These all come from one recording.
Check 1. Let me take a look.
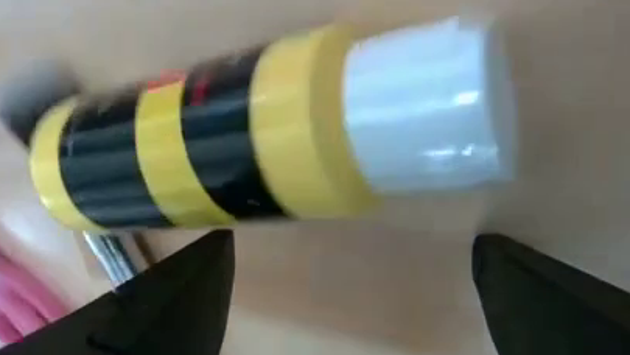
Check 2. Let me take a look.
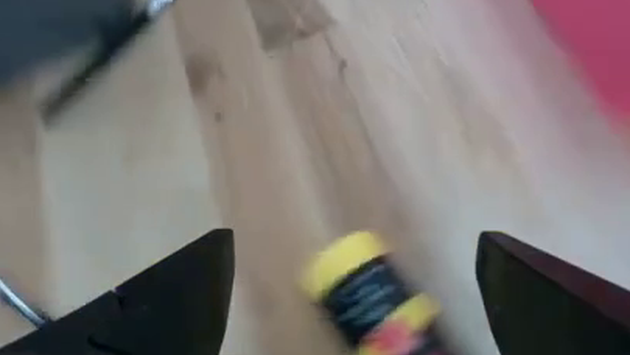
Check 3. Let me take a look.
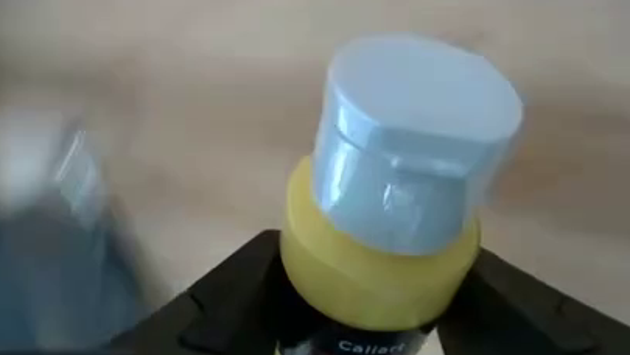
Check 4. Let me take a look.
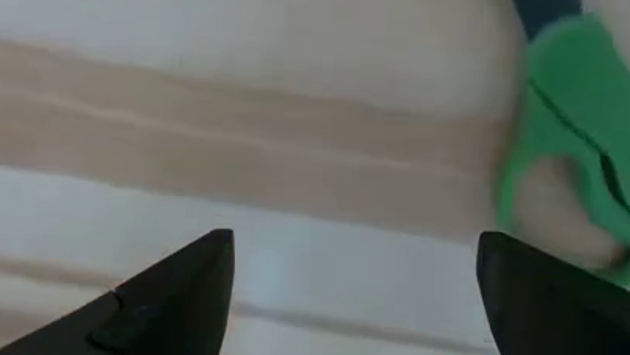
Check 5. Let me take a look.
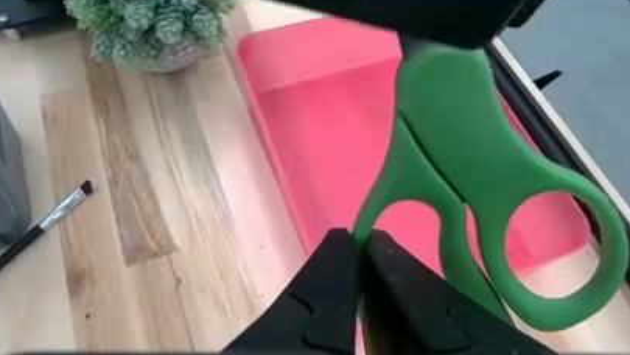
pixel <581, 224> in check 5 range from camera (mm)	347
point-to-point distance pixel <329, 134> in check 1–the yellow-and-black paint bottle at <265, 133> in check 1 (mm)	10
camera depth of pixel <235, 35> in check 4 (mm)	117
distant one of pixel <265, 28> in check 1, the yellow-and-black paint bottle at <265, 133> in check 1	pixel <265, 28> in check 1
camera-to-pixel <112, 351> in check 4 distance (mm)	59
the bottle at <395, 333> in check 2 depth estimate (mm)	184
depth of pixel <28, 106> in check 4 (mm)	132
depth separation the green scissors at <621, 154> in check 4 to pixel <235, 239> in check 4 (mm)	33
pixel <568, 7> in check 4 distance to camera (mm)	103
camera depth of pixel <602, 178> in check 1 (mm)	92
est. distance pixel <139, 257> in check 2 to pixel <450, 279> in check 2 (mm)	140
